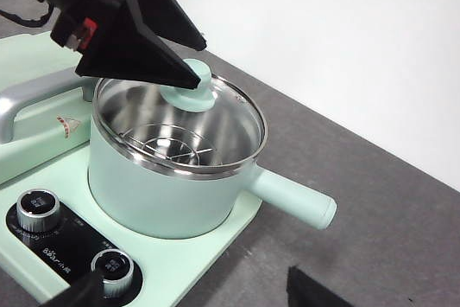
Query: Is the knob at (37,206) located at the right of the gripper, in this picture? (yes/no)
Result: no
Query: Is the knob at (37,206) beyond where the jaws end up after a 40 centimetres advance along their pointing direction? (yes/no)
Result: no
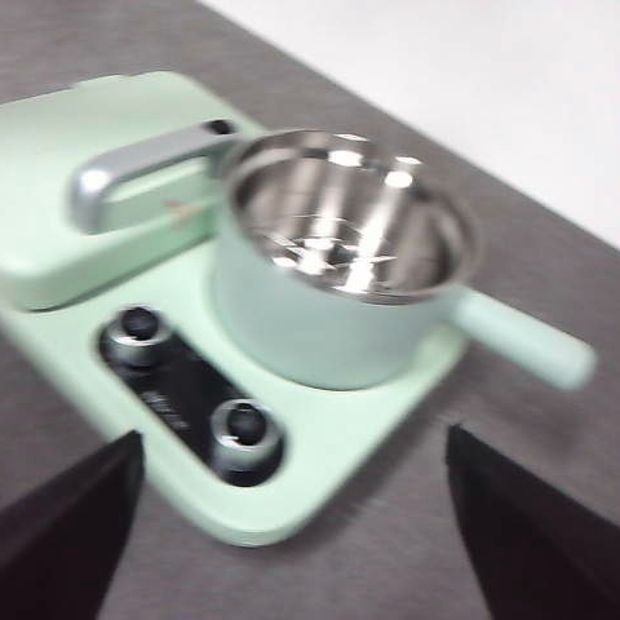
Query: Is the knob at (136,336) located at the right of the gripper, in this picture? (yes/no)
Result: no
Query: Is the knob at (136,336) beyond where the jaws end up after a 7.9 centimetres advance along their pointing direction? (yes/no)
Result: yes
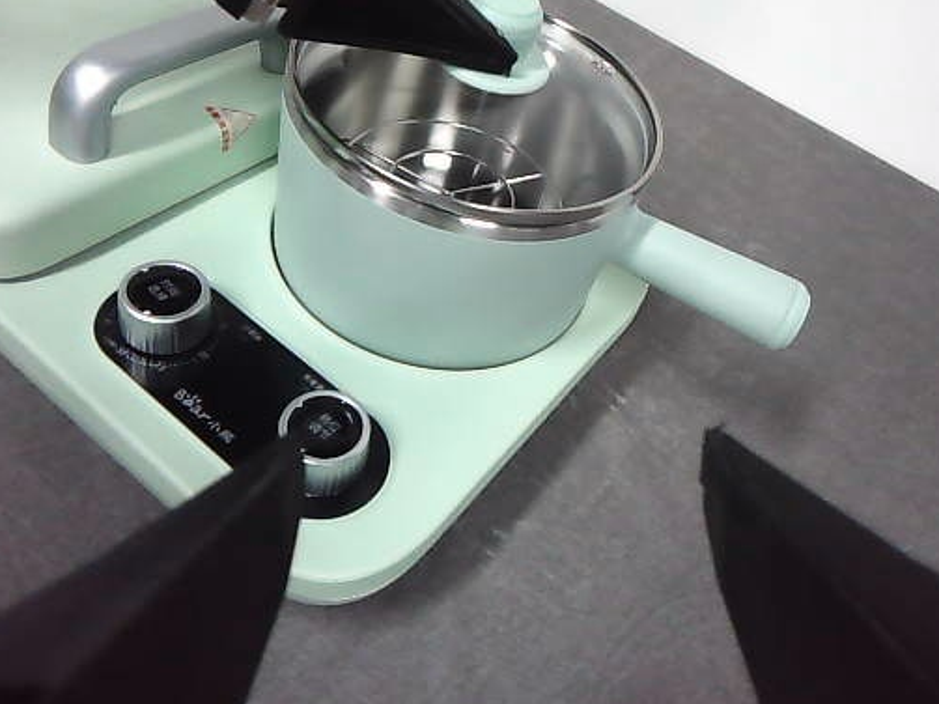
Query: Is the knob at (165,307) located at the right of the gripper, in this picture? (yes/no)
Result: no
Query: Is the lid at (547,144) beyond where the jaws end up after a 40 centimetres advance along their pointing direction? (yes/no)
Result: no
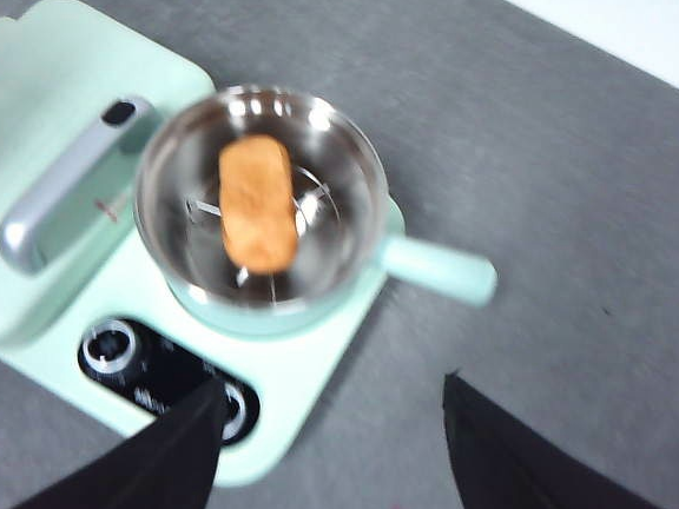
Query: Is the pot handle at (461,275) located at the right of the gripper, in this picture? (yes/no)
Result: yes
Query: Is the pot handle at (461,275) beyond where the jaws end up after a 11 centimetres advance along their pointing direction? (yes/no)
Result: yes
